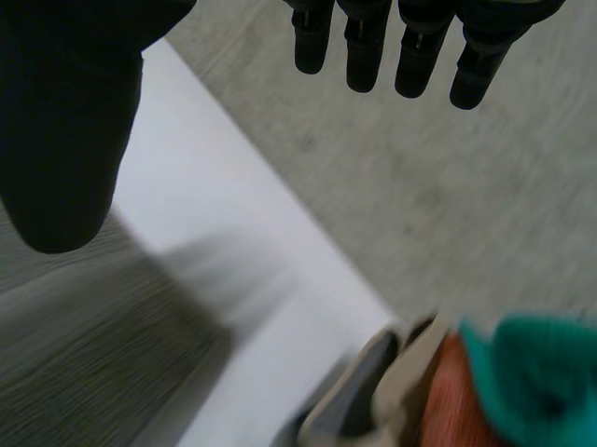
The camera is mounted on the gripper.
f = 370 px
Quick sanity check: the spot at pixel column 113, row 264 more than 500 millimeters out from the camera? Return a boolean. false
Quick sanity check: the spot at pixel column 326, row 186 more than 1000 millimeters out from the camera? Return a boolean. false
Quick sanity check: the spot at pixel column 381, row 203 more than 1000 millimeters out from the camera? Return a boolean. false
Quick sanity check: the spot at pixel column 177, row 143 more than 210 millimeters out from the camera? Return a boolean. true
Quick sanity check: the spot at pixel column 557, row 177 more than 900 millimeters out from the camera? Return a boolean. false
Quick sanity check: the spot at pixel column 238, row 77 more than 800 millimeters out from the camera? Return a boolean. false
